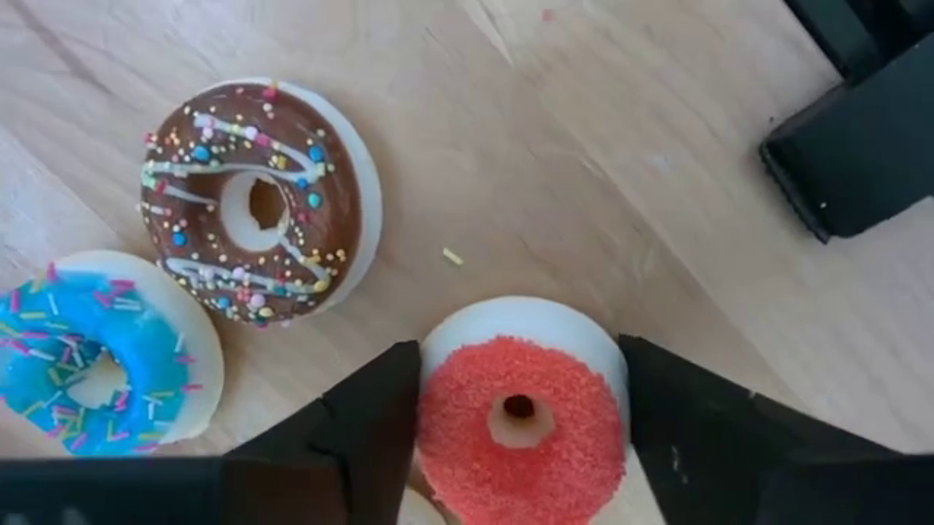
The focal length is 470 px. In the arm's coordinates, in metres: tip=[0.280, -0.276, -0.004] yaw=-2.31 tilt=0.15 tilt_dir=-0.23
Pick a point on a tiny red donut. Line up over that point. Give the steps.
Tiny red donut: pixel (514, 420)
Spot straight below the gripper: (514, 349)
Offset right in the picture ≈ 0.000 m
Offset up in the picture ≈ -0.009 m
Picture right, in the arm's axes = (cos(yaw), sin(yaw)) = (cos(-2.31), sin(-2.31)) = (-0.674, -0.739)
Picture up, in the arm's axes = (-sin(yaw), cos(yaw)) = (0.739, -0.674)
Move = offset right × picture right + offset up × picture up = 0.000 × (-0.674, -0.739) + (-0.009) × (0.739, -0.674) = (-0.007, 0.006) m
Target = tip + move = (0.280, -0.276) + (-0.007, 0.006) = (0.273, -0.270) m
Length of the move = √((-0.007)² + 0.006²) = 0.009 m
Lined up before moving (within 0.02 m)? 0.009 < 0.02, so yes
